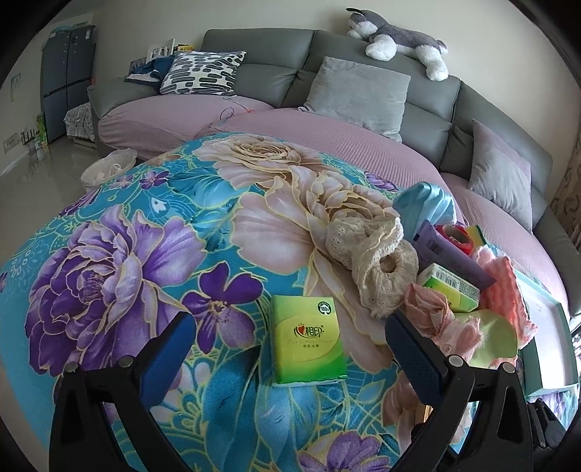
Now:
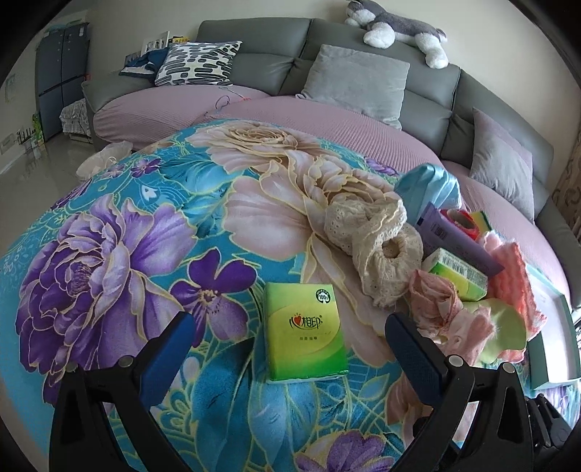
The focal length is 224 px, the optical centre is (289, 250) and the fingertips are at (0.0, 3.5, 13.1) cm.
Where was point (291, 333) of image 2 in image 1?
[295, 341]
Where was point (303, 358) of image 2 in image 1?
[306, 364]
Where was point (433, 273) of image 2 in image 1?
[427, 287]
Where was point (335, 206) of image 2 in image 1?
[336, 223]
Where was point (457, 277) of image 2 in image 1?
[450, 290]
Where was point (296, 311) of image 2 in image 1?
[300, 321]
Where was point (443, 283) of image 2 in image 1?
[436, 296]
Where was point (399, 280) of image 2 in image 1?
[395, 293]
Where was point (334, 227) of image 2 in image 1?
[335, 243]
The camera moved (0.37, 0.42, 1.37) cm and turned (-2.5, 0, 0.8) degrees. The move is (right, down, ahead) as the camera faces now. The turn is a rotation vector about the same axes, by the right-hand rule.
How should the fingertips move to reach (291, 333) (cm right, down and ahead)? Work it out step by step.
In image 1: (295, 341)
Lens distortion: small
With the camera's turn undone = (295, 341) rotated by (2.5, 0, -0.8) degrees = (296, 330)
Parallax in x = 296 - 291 = 5 px, too small to triangulate
Depth ≈ 12.1 cm
Right of the camera ≈ 0.1 cm
Down from the camera ≈ 4.7 cm
From the fingertips = (right, down, depth) - fingertips = (0.1, 4.7, 12.1) - (0.0, 3.5, 13.1) = (0.1, 1.2, -1.0) cm
Between the fingers? yes
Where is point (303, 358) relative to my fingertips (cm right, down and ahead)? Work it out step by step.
In image 1: (306, 364)
Lens distortion: small
With the camera's turn undone = (306, 364) rotated by (2.5, 0, -0.8) degrees = (307, 352)
Parallax in y = 352 - 358 = -6 px, too small to triangulate
Depth ≈ 11.3 cm
Right of the camera ≈ 0.8 cm
Down from the camera ≈ 6.0 cm
From the fingertips = (right, down, depth) - fingertips = (0.8, 6.0, 11.3) - (0.0, 3.5, 13.1) = (0.8, 2.5, -1.8) cm
Between the fingers? no
